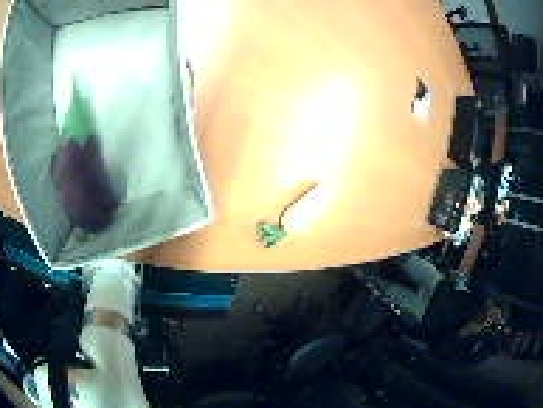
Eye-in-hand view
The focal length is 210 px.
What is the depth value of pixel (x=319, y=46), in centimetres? Depth: 39.9cm.
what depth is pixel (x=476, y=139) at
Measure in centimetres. Depth: 95.8cm.
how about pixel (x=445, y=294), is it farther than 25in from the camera yes
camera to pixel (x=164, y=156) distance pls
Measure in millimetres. Its depth is about 345mm.
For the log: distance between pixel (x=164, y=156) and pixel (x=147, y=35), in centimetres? 21.6cm
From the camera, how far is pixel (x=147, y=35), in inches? About 9.7in.
